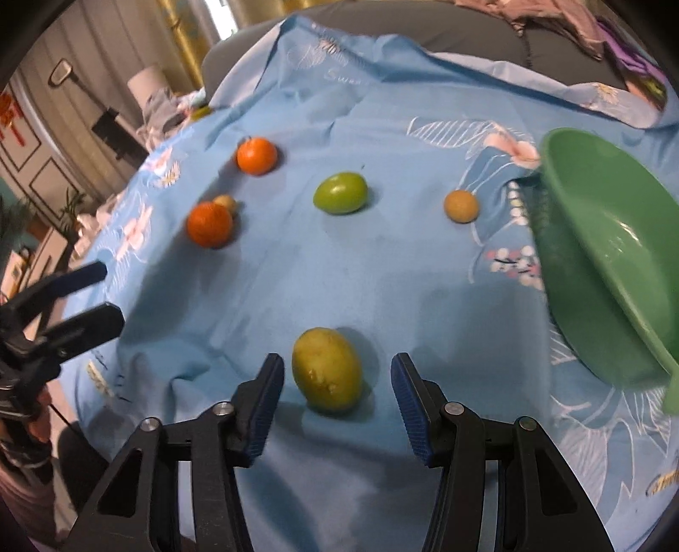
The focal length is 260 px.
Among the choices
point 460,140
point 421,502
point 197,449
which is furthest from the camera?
point 460,140

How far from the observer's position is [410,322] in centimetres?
15.1

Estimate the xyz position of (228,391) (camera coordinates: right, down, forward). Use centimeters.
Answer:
(-6.1, 5.6, 13.0)

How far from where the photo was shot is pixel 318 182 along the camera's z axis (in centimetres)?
23.9

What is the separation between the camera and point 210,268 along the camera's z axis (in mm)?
210

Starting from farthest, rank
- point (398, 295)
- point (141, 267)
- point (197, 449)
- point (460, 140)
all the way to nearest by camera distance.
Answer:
point (141, 267), point (460, 140), point (398, 295), point (197, 449)

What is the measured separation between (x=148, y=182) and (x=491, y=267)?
46.5cm

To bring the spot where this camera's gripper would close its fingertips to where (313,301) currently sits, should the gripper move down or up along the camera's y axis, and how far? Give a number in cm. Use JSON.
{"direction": "up", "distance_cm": 3.0}

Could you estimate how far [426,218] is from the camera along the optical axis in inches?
7.46

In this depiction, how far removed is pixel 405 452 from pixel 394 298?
9.4cm

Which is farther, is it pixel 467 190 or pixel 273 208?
pixel 273 208

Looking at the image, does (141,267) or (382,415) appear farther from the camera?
(141,267)

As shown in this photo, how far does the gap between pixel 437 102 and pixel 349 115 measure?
0.145 meters

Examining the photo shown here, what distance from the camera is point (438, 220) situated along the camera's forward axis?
0.609 ft

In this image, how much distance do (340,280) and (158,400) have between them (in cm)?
14.7

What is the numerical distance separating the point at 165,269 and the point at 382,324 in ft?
0.601

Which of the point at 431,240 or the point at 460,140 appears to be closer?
the point at 431,240

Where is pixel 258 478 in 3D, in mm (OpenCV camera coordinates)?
(-40, 94, 102)

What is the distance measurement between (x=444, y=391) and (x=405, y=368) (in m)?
0.036

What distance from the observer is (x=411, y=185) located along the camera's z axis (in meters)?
0.211

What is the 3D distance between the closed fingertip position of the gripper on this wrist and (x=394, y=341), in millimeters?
37

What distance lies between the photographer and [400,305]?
0.159m

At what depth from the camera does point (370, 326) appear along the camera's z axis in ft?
0.512

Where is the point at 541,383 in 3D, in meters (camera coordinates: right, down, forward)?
(0.094, 0.042, 0.088)

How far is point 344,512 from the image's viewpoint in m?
0.099

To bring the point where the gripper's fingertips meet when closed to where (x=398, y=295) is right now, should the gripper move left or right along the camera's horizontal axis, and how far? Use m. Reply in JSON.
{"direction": "right", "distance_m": 0.037}

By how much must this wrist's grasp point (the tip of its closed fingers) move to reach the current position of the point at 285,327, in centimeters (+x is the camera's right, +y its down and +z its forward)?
(-3.5, -1.3, 3.9)
